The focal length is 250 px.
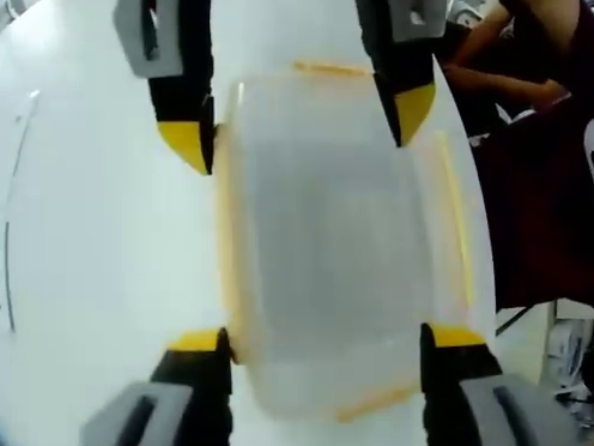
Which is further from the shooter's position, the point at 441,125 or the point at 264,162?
the point at 441,125

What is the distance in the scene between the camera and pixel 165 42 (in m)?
0.06

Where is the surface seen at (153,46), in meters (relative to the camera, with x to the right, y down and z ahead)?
(-0.055, -0.063, 0.064)

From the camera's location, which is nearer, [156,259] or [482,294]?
[156,259]

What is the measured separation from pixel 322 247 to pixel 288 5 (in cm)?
30.9

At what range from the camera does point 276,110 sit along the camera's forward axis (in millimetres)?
210

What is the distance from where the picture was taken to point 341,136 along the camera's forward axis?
21.8 centimetres

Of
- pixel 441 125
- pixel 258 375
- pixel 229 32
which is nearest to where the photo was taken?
pixel 258 375

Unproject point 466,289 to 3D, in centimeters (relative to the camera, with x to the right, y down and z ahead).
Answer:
(17.7, 7.3, 21.7)

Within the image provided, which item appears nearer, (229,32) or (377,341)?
(377,341)

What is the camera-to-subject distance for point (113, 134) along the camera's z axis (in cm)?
17.8

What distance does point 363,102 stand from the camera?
230 millimetres

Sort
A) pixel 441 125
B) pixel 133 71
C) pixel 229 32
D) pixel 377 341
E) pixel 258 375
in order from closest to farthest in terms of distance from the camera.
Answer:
pixel 133 71 < pixel 258 375 < pixel 377 341 < pixel 229 32 < pixel 441 125

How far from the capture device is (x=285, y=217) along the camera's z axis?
19.5cm

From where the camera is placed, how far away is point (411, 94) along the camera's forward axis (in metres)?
0.09

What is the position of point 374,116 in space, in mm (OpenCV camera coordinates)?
(76, -106, 229)

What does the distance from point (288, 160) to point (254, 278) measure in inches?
3.85

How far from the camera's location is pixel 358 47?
246 mm

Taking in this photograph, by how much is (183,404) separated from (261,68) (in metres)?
0.26

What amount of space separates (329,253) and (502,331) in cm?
43.7

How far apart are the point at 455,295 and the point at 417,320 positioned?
0.06 metres

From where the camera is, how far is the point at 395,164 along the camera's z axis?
8.81 inches

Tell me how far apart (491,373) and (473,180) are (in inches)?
10.45
